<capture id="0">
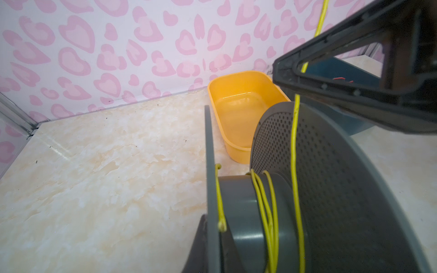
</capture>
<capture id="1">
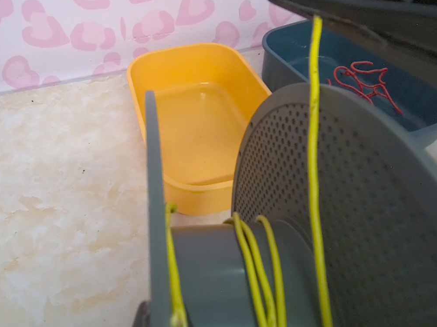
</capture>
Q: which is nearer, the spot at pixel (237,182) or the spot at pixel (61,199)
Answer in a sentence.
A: In the depth comparison of the spot at pixel (237,182) and the spot at pixel (61,199), the closer one is the spot at pixel (237,182).
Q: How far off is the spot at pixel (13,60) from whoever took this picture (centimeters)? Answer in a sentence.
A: In this image, the depth of the spot at pixel (13,60) is roughly 43.0 centimetres.
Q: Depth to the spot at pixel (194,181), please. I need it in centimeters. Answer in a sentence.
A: The camera is separated from the spot at pixel (194,181) by 35.5 centimetres.
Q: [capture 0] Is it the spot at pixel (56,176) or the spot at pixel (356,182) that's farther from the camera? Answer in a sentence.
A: Between the spot at pixel (56,176) and the spot at pixel (356,182), the more distant from the lens is the spot at pixel (56,176).
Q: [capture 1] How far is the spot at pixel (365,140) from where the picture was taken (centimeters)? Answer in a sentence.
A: The spot at pixel (365,140) lies at roughly 9.9 centimetres from the camera.
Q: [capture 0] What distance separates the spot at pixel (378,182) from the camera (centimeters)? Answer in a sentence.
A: The distance between the lens and the spot at pixel (378,182) is 5.9 centimetres.
